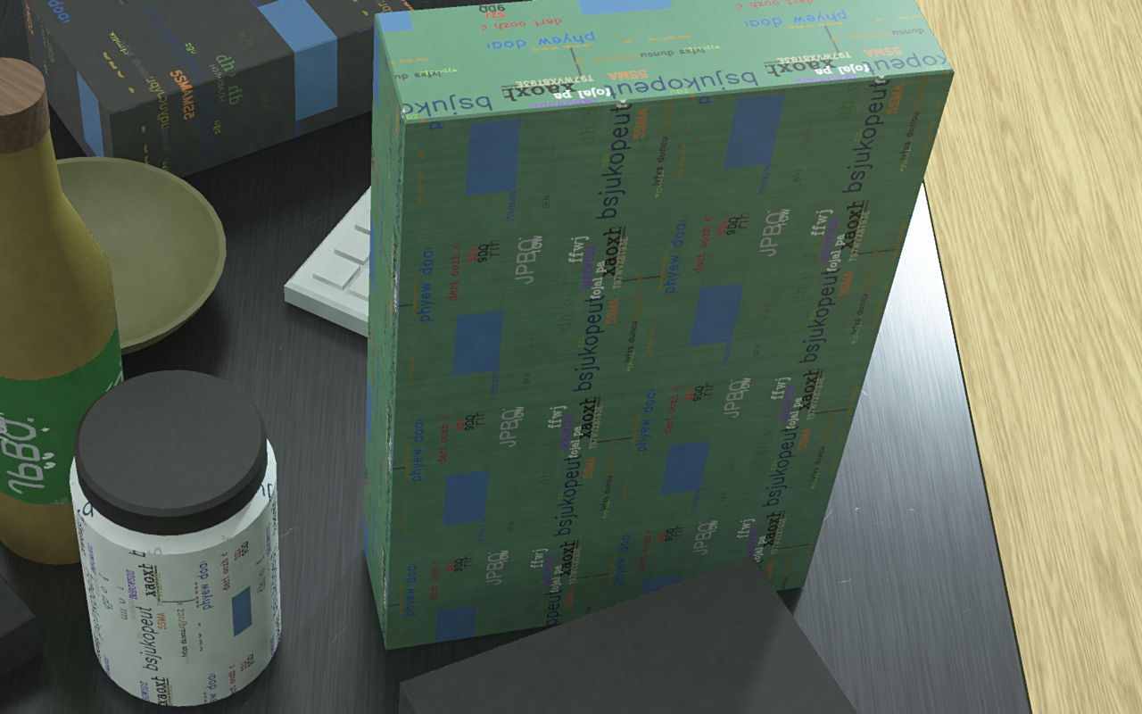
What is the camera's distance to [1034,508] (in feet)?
6.535

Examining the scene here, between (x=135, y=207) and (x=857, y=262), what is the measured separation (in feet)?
1.297

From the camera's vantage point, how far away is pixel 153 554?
0.720 metres

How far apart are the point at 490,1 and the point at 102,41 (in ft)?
0.756

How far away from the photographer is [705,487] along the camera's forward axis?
2.603 feet

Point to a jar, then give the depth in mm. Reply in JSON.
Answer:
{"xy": [177, 535], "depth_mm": 720}

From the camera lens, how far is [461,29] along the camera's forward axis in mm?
647

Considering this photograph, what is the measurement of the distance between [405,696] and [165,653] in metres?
0.116

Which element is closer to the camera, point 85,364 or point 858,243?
point 858,243

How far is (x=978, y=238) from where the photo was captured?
224.4 cm

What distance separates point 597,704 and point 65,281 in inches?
9.59

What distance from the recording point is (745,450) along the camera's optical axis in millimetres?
781

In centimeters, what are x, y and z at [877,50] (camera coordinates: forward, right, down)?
(65.9, 9.9, -9.9)

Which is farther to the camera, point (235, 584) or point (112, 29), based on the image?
point (112, 29)

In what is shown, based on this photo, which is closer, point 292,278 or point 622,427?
point 622,427

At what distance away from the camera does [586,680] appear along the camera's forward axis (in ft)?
2.321

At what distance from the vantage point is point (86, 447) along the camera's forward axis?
2.373 feet

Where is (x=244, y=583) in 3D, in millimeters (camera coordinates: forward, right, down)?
(753, -121, 84)
